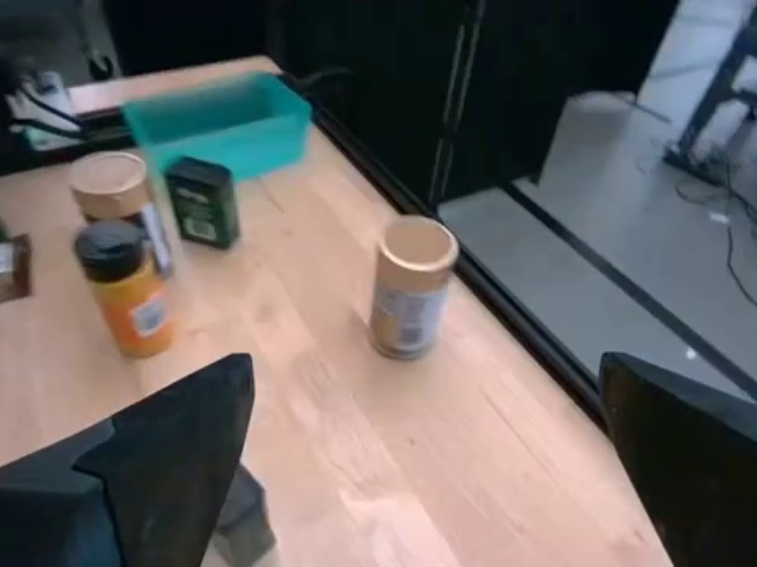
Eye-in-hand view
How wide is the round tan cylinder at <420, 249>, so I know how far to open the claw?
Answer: approximately 5.5 cm
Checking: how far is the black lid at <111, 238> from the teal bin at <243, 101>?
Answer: approximately 35.7 cm
